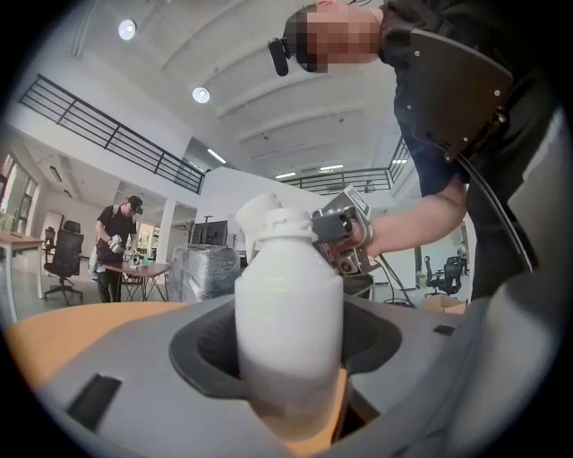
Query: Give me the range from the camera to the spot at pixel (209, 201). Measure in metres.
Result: approximately 4.421 m
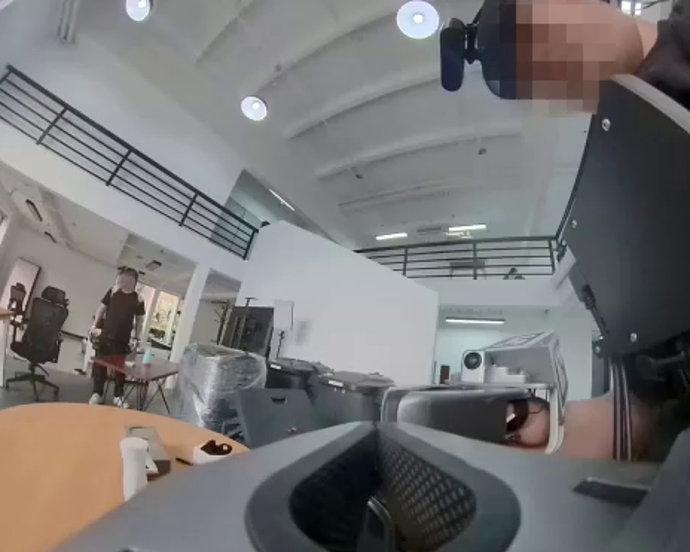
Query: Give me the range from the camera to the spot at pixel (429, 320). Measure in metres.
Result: approximately 2.784 m
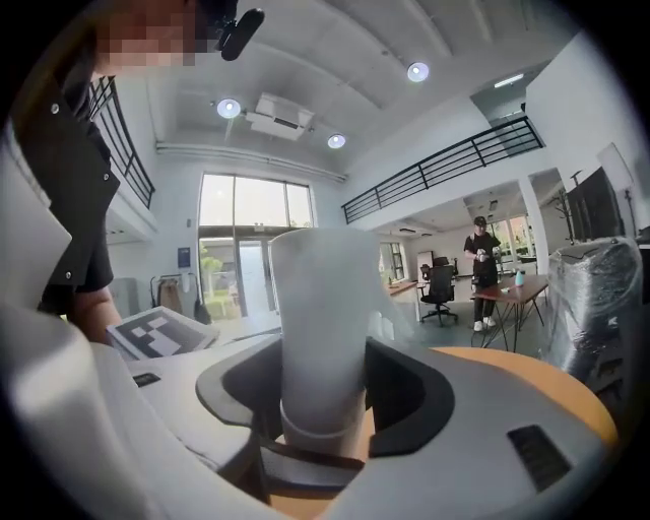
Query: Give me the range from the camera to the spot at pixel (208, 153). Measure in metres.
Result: approximately 3.613 m
